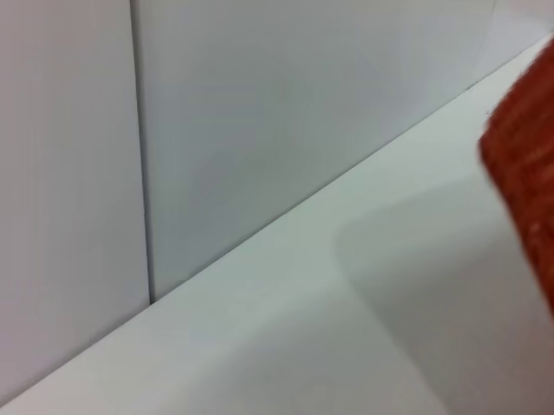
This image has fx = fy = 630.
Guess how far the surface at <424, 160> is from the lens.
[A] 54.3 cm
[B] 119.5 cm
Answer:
[A]
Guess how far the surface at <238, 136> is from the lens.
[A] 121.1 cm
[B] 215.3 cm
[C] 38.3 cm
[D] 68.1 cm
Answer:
[C]
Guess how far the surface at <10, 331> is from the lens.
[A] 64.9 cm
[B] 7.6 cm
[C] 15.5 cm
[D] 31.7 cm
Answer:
[D]
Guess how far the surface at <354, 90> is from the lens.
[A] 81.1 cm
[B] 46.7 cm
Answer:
[B]
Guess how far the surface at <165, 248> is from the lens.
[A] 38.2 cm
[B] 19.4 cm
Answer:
[A]
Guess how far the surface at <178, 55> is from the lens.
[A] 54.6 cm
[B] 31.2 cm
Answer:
[B]
